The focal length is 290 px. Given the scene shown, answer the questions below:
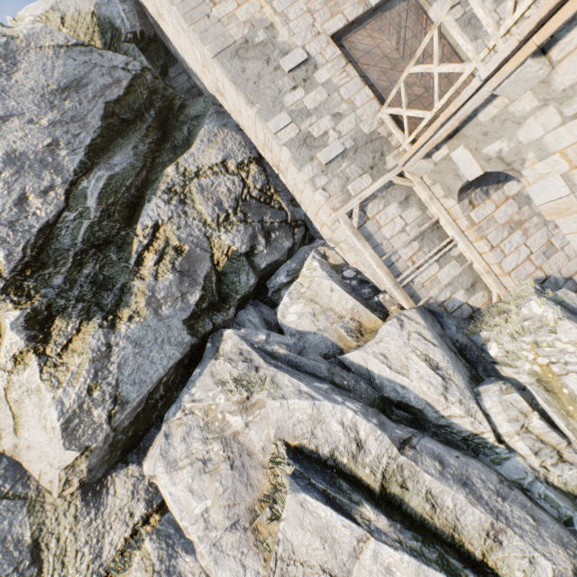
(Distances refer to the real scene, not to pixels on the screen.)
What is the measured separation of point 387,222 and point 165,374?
274 inches

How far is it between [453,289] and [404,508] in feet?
17.6

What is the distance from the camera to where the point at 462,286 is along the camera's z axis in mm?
7918

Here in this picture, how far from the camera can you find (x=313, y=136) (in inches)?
308

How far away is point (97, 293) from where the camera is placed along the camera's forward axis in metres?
7.23

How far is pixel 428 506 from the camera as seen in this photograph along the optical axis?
197 inches

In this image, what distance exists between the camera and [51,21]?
1003 centimetres

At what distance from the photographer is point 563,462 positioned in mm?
5434

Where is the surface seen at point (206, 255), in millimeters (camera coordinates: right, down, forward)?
(-2285, -921, 8078)

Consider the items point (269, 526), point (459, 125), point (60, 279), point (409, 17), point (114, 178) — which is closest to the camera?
point (269, 526)

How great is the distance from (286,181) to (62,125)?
20.3 feet

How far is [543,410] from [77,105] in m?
13.5

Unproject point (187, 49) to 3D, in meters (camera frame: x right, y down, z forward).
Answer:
(-3.15, -7.43, 8.96)

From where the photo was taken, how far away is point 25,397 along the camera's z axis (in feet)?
21.7

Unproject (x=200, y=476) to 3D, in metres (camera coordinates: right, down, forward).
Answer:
(-1.86, 3.97, 6.10)

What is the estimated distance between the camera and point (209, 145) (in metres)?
9.00

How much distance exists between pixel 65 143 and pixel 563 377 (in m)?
12.6

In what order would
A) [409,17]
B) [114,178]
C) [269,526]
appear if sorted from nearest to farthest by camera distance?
[269,526] → [114,178] → [409,17]

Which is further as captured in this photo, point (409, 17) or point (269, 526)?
point (409, 17)

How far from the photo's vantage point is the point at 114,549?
6.25 metres

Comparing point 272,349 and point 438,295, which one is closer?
point 272,349

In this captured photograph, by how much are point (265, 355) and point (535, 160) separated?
6616mm

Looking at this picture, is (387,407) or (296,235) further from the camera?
(296,235)
